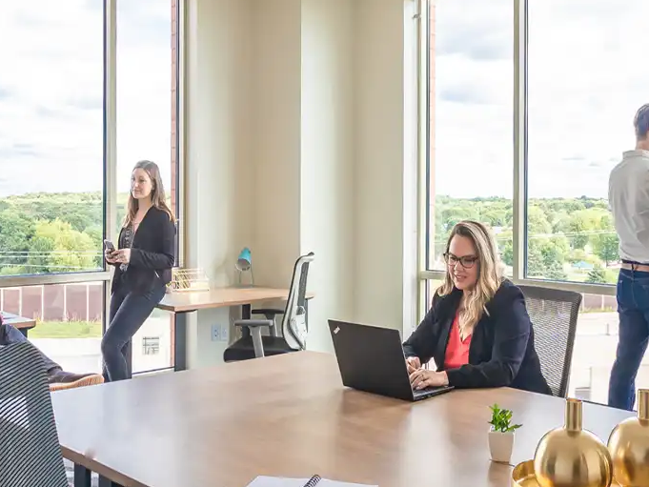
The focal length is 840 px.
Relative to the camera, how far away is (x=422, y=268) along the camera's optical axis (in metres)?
6.12

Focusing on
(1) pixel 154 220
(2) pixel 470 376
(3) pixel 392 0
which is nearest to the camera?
(2) pixel 470 376

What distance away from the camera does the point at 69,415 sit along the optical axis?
2283mm

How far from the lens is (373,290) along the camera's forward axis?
6.23 meters

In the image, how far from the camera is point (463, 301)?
2986 millimetres

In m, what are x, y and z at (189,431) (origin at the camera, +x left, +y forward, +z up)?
(0.33, 2.11, -0.47)

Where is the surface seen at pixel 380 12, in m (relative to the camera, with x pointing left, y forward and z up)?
(-0.42, 6.12, 1.68)

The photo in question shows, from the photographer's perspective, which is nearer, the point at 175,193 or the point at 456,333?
the point at 456,333

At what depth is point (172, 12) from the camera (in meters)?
6.05

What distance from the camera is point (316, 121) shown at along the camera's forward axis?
6.07 m

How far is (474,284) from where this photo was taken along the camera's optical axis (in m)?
2.94

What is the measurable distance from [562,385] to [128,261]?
2.93 meters

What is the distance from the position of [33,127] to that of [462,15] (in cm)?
296

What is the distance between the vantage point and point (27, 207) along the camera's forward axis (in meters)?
5.33

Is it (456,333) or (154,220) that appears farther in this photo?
(154,220)

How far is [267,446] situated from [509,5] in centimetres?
430

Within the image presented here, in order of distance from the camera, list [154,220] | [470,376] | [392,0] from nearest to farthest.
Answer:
1. [470,376]
2. [154,220]
3. [392,0]

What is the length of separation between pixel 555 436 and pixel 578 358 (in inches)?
145

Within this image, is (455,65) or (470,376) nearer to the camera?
(470,376)

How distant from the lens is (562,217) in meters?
5.28

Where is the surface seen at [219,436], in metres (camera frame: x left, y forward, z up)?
(0.25, 2.07, -0.47)

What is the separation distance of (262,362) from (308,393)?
492 mm

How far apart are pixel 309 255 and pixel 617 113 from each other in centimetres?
207
